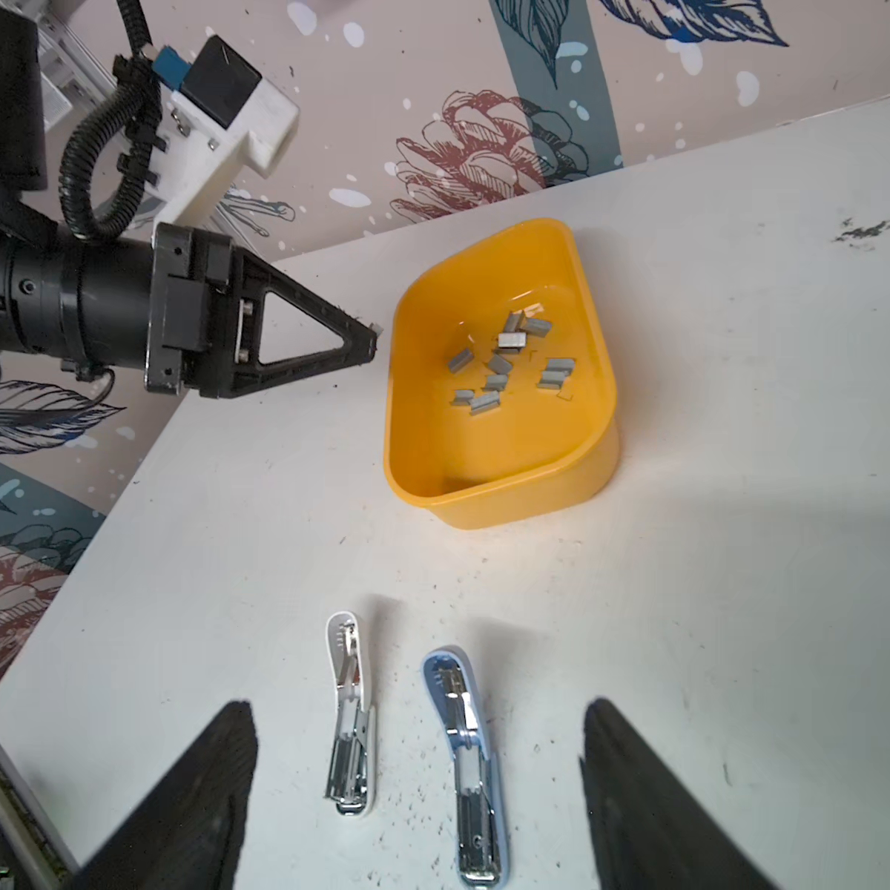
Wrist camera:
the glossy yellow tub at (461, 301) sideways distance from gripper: right 4.8 cm
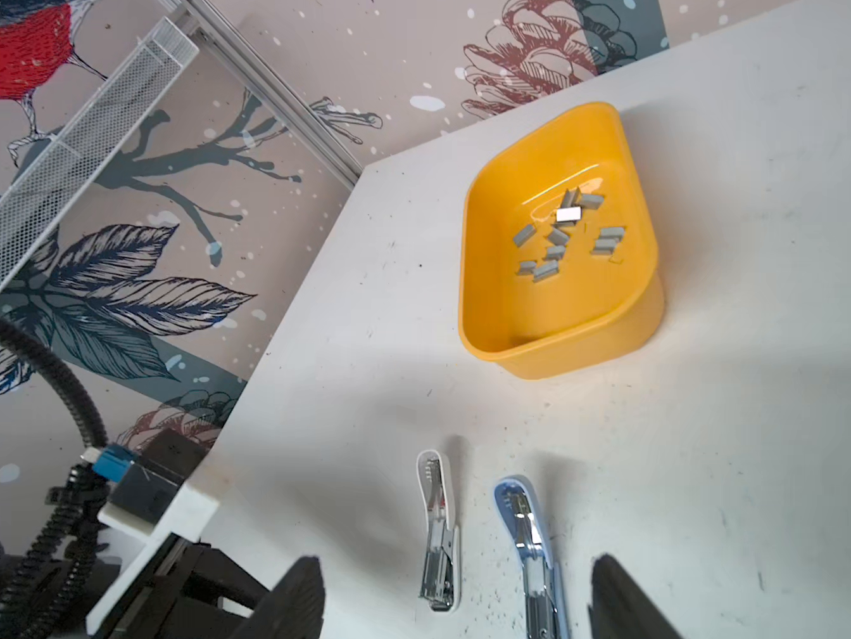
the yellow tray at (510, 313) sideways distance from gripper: right 5.8 cm
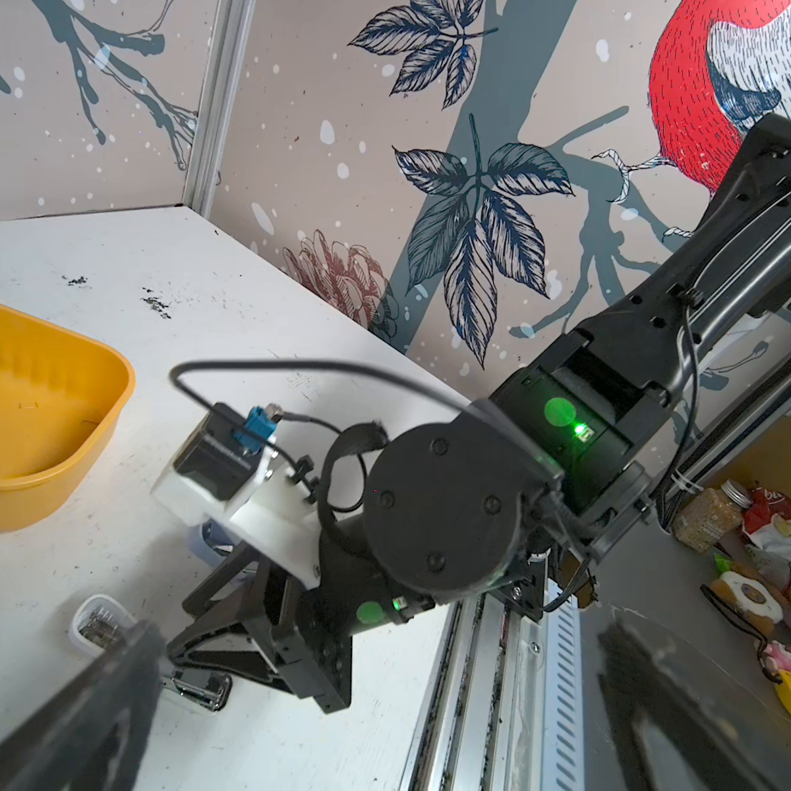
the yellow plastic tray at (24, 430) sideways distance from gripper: left 29.8 cm
